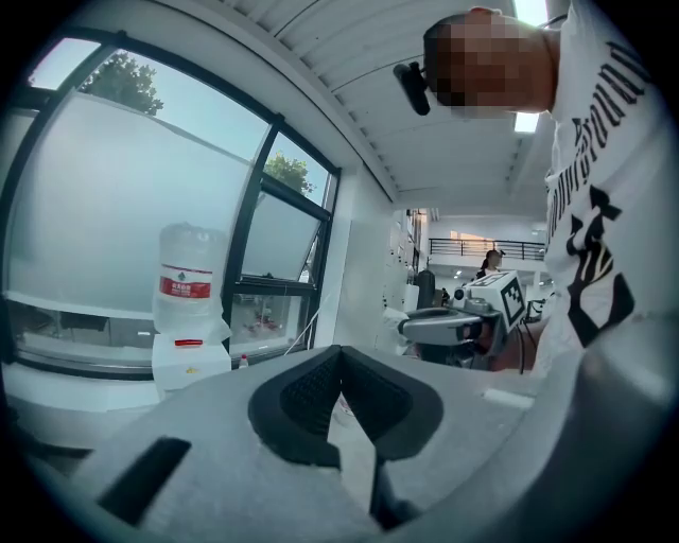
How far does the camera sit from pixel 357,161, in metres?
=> Around 1.71 m.
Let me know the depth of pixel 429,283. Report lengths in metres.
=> It's roughly 3.06 m from the lens.
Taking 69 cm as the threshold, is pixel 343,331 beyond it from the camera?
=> yes
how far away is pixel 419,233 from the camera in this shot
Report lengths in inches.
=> Maybe 222 in.
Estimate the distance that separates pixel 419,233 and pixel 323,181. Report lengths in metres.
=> Straight line: 5.06 m.
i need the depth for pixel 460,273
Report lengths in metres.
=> Roughly 5.71 m from the viewpoint.
